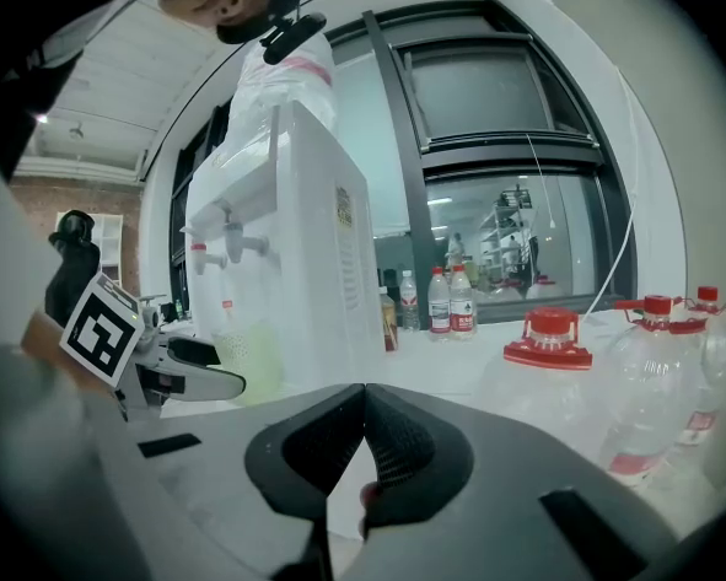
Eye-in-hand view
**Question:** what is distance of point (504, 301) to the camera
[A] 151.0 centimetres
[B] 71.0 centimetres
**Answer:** B

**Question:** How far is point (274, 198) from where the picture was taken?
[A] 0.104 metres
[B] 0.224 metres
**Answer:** B

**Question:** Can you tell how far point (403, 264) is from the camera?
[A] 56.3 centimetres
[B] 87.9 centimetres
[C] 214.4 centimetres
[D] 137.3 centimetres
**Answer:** B

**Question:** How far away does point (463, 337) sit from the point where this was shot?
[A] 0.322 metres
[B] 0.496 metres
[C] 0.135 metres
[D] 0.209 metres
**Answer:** B

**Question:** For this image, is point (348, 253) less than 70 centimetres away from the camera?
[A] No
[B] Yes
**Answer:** B

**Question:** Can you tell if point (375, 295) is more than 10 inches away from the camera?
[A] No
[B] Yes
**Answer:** B

